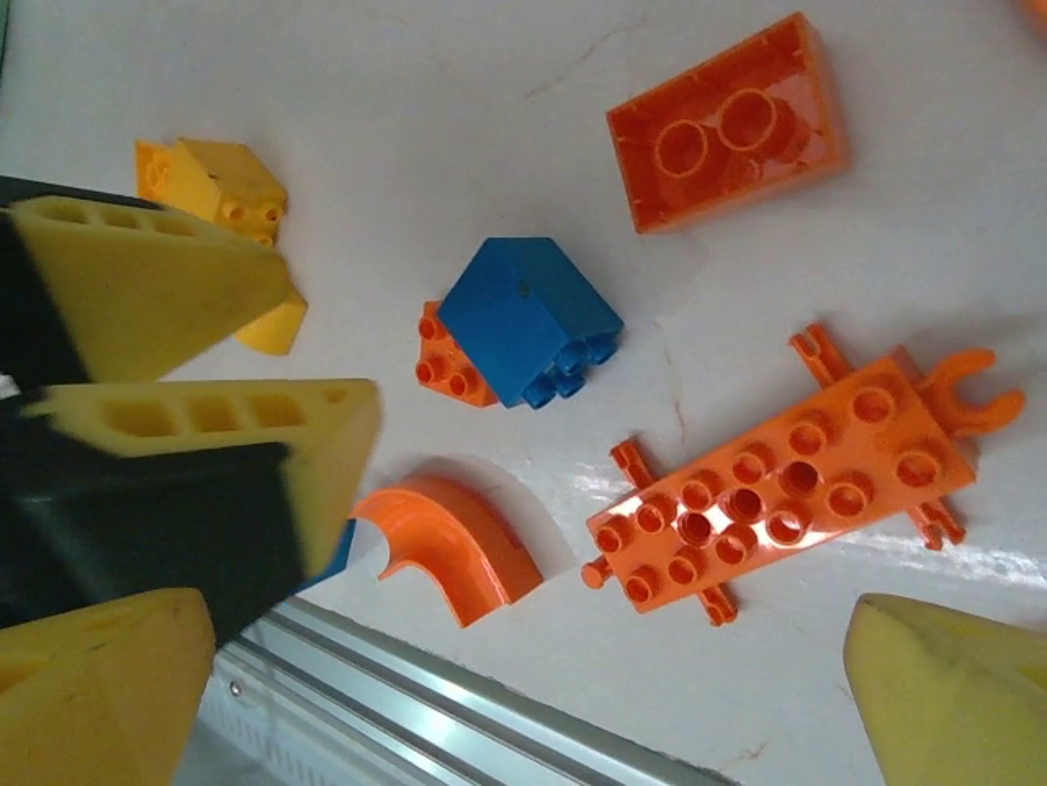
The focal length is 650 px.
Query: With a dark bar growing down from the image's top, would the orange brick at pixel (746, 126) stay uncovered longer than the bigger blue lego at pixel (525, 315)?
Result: no
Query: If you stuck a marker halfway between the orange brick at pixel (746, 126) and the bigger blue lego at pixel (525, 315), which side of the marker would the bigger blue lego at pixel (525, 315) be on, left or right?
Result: left
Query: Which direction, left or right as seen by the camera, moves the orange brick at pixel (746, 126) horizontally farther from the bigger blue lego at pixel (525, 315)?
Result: right
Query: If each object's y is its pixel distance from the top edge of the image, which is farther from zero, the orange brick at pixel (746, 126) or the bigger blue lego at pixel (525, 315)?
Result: the bigger blue lego
